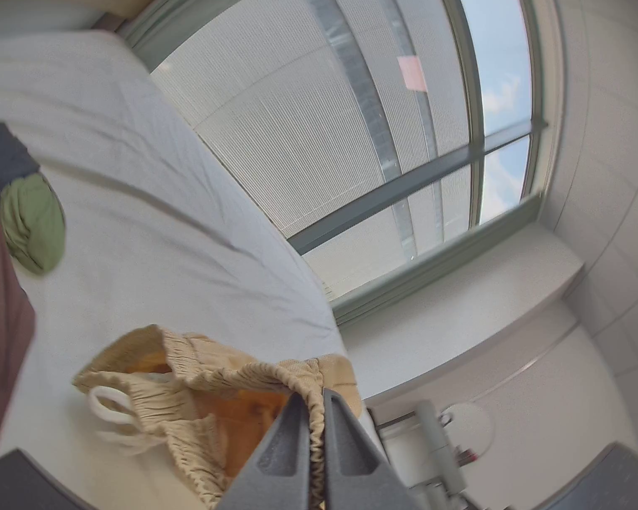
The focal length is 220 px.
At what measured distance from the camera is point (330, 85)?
3.276ft

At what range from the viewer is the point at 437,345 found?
1.733m

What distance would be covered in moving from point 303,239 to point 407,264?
3.243 feet

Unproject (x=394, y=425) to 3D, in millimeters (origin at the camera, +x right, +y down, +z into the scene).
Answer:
(910, 1950, 1991)

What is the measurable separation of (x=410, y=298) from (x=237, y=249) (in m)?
1.894

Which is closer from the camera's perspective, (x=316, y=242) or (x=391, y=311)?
(x=316, y=242)

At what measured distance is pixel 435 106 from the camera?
118.9 centimetres

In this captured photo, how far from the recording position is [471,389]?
180.4 centimetres

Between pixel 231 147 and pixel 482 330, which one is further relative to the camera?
pixel 482 330

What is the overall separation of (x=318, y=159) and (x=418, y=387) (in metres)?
2.433

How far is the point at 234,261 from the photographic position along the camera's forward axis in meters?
0.636

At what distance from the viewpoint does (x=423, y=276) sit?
1.951m

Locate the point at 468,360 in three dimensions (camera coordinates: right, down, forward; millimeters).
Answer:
(1633, 1088, 1904)

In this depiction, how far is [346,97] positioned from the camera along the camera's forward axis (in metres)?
1.060

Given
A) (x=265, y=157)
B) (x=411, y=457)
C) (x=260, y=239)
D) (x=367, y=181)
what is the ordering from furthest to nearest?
(x=411, y=457)
(x=367, y=181)
(x=265, y=157)
(x=260, y=239)

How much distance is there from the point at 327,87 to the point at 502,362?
2.970m

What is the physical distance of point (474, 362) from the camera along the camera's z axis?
6.326ft

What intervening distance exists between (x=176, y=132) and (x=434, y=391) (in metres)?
2.951

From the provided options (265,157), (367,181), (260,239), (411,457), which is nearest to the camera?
(260,239)

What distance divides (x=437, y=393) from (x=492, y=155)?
240.6 centimetres

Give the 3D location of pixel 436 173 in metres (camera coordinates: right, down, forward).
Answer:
(0.815, -0.581, 1.384)

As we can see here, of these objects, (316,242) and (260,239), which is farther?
(316,242)

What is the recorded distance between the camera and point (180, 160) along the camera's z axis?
24.06 inches
